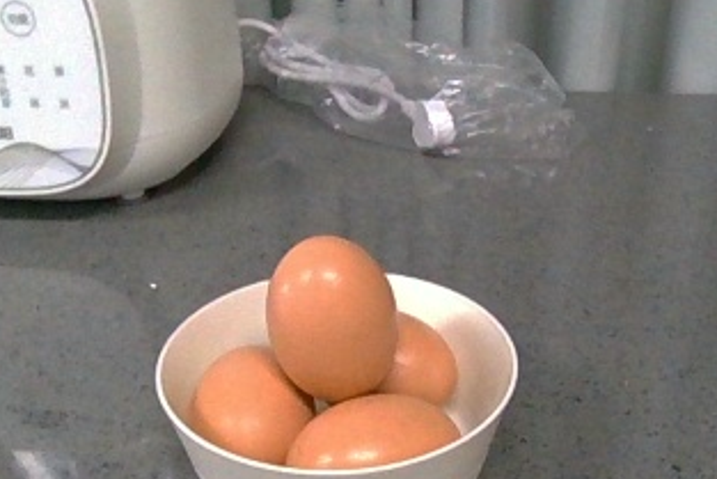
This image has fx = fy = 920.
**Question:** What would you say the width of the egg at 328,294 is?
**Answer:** about 0.041m

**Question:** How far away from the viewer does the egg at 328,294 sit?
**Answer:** about 0.283m

